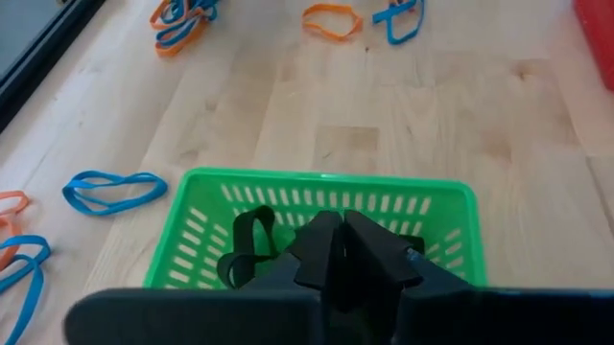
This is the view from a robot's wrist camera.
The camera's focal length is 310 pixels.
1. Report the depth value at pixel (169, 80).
about 298mm
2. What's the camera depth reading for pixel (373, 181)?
about 156mm
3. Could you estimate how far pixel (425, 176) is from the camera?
about 216mm
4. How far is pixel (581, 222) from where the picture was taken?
about 188mm
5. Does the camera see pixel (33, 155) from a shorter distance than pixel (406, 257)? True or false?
false
